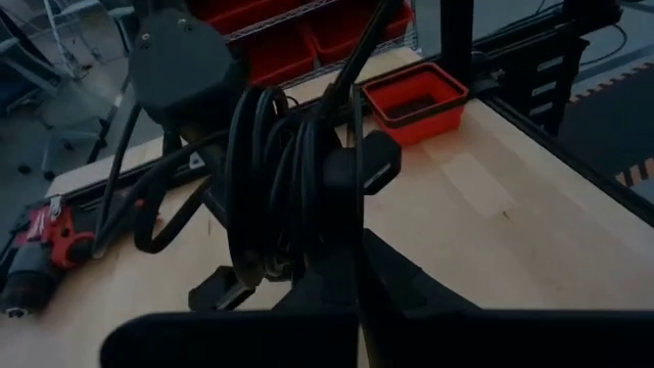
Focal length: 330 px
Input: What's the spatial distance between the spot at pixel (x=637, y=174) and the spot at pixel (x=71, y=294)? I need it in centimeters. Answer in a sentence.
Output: The straight-line distance between the spot at pixel (x=637, y=174) and the spot at pixel (x=71, y=294) is 162.7 cm.
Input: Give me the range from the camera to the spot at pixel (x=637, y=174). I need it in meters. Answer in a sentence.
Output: The spot at pixel (x=637, y=174) lies at roughly 1.171 m from the camera.
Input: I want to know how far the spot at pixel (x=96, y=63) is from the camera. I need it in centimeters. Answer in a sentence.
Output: Looking through the camera, the spot at pixel (x=96, y=63) is about 379.1 cm away.
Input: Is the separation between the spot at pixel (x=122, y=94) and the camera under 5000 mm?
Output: yes
